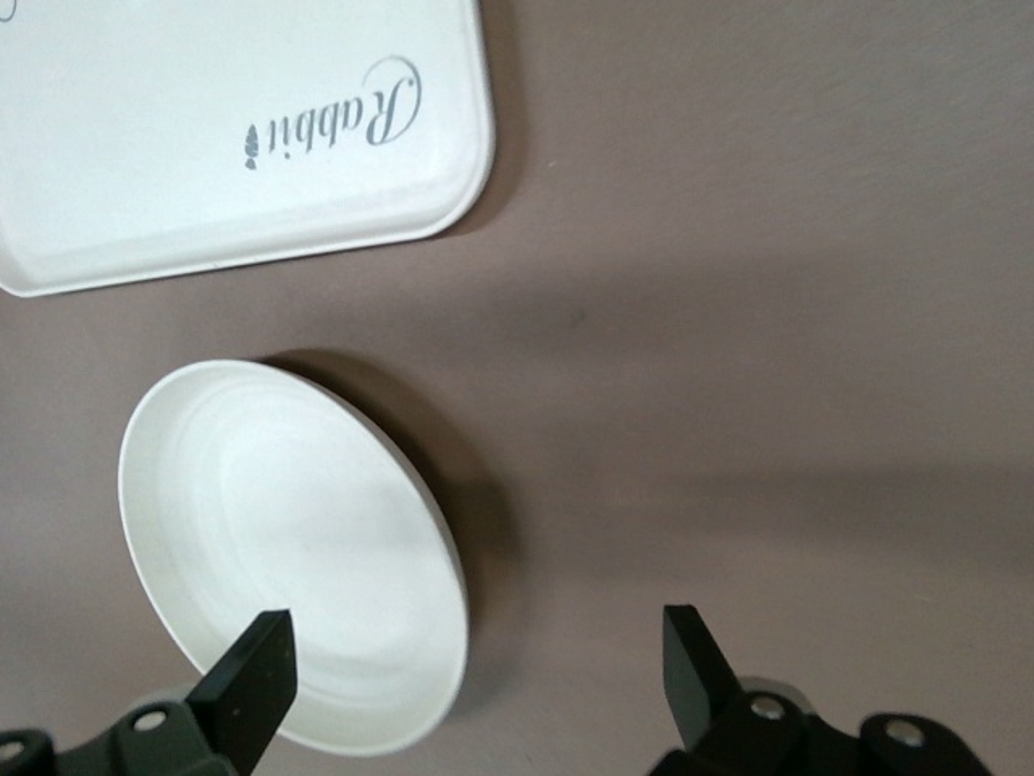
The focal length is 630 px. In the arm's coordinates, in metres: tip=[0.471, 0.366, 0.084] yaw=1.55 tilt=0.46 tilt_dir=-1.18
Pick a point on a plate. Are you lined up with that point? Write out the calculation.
Plate: at (267, 497)
Spot straight below the gripper: (582, 488)
Offset right in the picture ≈ -0.161 m
Offset up in the picture ≈ -0.034 m
Picture right, in the arm's axes = (cos(yaw), sin(yaw)) = (cos(1.55), sin(1.55)) = (0.021, 1.000)
Picture up, in the arm's axes = (-sin(yaw), cos(yaw)) = (-1.000, 0.021)
Move = offset right × picture right + offset up × picture up = -0.161 × (0.021, 1.000) + (-0.034) × (-1.000, 0.021) = (0.031, -0.162) m
New position = tip + move = (0.471, 0.366) + (0.031, -0.162) = (0.502, 0.204) m
Length of the move = √(0.031² + (-0.162)²) = 0.165 m
Lined up (within 0.02 m)? 0.165 ≥ 0.02, so no
